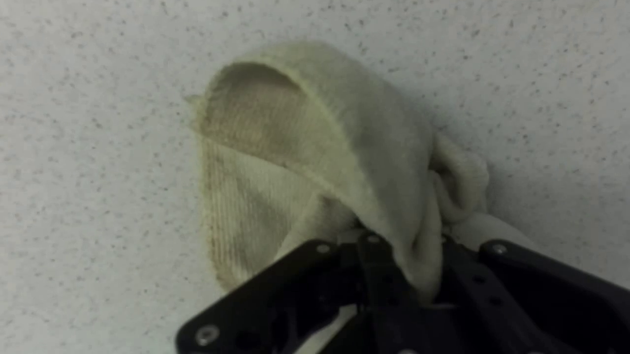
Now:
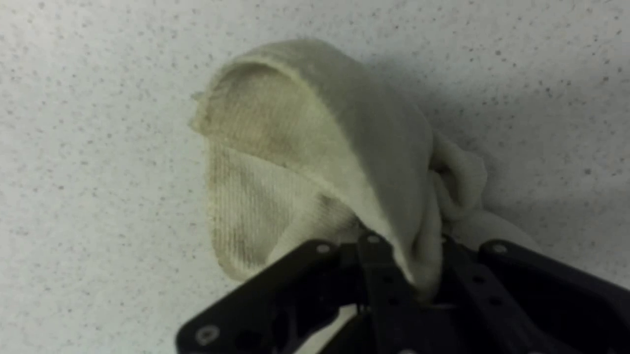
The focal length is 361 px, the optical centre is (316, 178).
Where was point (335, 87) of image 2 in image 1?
moved
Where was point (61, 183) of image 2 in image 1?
out of view
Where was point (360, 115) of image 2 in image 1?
moved
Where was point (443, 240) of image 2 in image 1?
on the gripper
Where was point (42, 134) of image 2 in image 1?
out of view
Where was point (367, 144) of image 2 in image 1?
moved
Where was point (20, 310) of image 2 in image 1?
out of view
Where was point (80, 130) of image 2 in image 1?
out of view
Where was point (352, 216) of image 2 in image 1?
moved
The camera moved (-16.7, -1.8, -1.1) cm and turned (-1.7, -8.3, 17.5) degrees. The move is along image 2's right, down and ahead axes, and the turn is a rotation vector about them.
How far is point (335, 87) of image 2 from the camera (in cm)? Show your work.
Match in image 1: it moved, so can't triangulate
Depth by eye ≈ 12.2 cm
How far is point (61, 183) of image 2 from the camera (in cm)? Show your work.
Match in image 1: out of view, so can't triangulate
Depth by eye ≈ 18.1 cm
